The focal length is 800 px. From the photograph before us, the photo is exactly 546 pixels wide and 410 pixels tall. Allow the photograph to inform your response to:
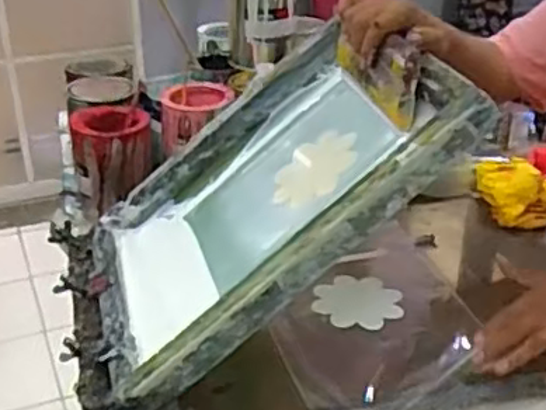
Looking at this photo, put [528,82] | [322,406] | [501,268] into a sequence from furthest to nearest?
[528,82]
[501,268]
[322,406]

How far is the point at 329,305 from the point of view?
3.260 feet

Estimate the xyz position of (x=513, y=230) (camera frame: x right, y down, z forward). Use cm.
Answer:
(35.8, 3.9, 118.2)

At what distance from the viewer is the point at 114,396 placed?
2.568ft

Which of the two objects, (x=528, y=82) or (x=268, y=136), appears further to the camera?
(x=528, y=82)

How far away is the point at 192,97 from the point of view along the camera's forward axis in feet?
4.10

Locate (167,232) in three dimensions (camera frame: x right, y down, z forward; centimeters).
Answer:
(-13.3, 3.5, 101.1)

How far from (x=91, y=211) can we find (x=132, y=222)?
15.3 centimetres

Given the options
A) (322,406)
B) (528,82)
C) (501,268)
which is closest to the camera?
(322,406)

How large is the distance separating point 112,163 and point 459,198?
1.811ft

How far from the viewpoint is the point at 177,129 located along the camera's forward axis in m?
1.19

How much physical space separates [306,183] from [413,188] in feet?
0.60

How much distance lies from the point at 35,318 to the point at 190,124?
146.0 cm

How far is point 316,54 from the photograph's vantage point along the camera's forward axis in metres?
1.06

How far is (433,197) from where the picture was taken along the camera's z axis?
1278mm

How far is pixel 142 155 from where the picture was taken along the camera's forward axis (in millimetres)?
1153

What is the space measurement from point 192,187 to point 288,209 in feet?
0.64

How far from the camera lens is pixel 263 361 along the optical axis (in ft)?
2.90

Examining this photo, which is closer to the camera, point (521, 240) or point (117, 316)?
point (117, 316)

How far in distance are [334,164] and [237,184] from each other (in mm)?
150

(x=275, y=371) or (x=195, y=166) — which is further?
(x=195, y=166)

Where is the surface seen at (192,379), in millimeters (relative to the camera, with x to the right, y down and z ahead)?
(-77, 168, 767)

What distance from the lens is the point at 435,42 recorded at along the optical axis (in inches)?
34.80
